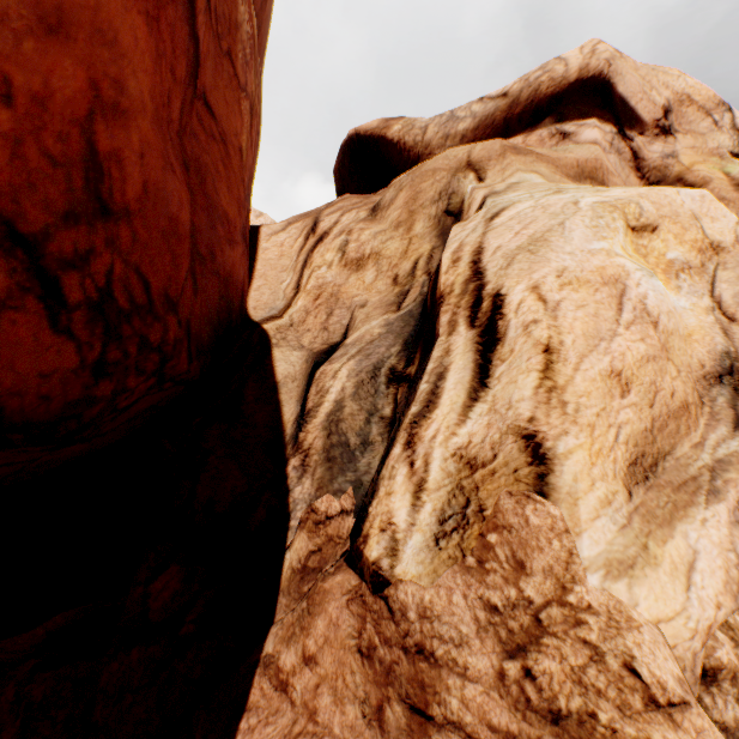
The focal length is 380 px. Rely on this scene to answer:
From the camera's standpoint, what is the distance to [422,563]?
3015 millimetres

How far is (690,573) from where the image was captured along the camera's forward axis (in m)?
2.71

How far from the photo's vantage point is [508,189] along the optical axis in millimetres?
5758

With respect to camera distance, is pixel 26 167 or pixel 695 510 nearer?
pixel 26 167

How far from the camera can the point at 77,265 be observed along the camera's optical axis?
2.96m

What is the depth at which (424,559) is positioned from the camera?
3010 millimetres

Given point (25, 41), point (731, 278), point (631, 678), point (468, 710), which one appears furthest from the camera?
point (731, 278)

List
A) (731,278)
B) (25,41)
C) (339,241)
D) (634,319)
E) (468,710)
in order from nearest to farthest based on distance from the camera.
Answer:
(25,41) → (468,710) → (634,319) → (731,278) → (339,241)

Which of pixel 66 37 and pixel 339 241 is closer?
pixel 66 37

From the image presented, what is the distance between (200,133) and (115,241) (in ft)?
6.42

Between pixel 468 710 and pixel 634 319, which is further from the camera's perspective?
pixel 634 319

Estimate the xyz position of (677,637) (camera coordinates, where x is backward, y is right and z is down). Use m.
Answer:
(-2.50, 1.99, 1.73)

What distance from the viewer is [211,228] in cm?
467

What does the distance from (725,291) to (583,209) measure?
203cm

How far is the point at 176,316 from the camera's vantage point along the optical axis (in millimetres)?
4061

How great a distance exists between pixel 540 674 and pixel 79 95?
181 inches

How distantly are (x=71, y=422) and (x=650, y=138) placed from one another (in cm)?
1148

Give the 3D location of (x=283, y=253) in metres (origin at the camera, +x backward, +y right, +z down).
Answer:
(-7.37, -1.67, -2.24)

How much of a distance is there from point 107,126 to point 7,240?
100cm

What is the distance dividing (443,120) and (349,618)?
1013 centimetres

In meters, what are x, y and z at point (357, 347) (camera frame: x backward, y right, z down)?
(-5.40, -0.17, -0.30)

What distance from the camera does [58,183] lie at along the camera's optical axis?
2.55 m

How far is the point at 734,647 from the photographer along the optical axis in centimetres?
252
